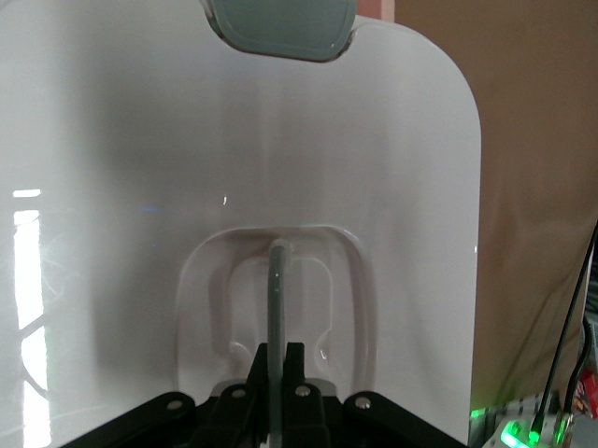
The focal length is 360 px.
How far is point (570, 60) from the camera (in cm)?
53.5
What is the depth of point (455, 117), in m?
0.220
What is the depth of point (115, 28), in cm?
15.9
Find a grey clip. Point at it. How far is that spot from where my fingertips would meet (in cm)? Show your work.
Where the fingertips would meet: at (279, 364), depth ≈ 16.4 cm
Grey clip: at (279, 23), depth ≈ 18.2 cm
Forward = object depth − fingertip depth = 18.2 − 16.4 = 1.8 cm
Right of the fingertips ≈ -0.1 cm
Down from the fingertips ≈ -16.6 cm
Distance = √(forward² + right² + down²) = √(1.8² + (-0.1)² + (-16.6)²) = 16.7 cm
